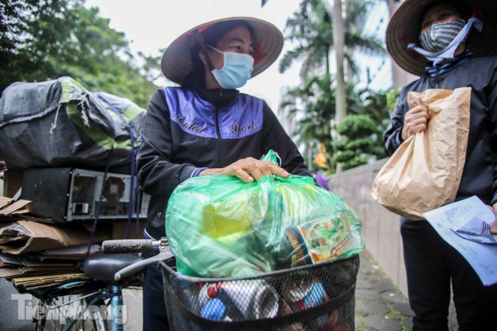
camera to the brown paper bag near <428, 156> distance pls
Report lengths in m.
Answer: It's 1.087 m away.
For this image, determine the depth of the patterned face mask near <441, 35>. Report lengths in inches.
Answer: Around 47.3 in.
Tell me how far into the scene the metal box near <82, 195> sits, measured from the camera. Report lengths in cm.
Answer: Around 124.6 cm.
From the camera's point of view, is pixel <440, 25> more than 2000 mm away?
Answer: no
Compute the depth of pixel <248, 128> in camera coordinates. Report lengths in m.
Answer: Estimated at 1.115 m.
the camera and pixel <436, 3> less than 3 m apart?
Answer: yes
